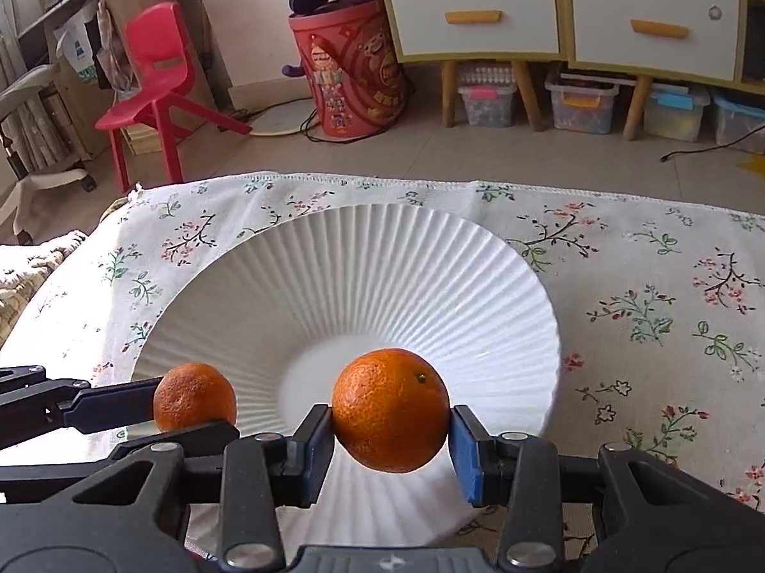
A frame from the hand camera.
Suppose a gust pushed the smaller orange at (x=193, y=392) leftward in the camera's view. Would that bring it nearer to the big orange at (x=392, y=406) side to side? no
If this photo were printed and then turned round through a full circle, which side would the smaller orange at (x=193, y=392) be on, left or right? left
